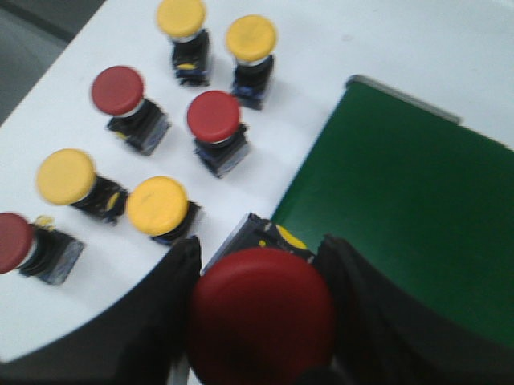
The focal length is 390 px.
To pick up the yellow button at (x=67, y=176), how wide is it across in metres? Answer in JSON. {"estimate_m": 0.04}
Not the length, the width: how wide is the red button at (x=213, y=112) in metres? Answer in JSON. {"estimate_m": 0.04}
